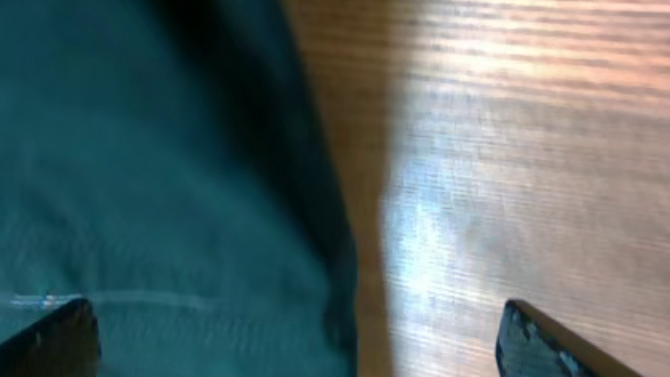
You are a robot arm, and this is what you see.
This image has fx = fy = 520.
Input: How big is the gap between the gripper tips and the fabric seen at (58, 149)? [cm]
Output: 14 cm.
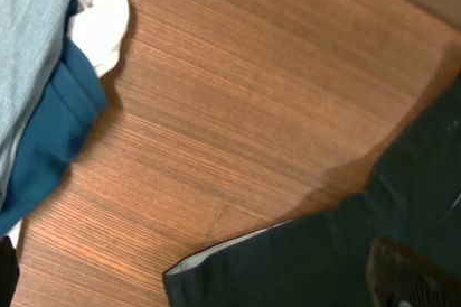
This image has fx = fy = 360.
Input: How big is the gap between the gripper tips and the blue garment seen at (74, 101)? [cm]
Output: 23 cm.
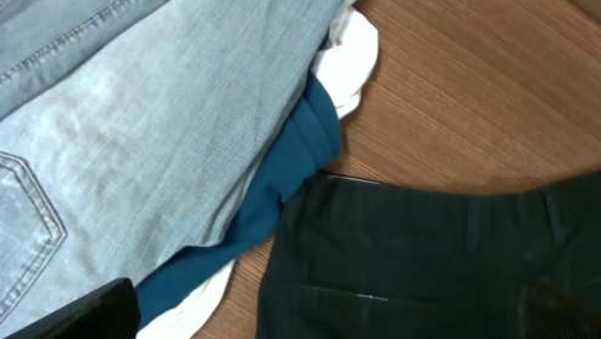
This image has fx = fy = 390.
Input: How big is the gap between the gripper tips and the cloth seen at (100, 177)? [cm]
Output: 26 cm.
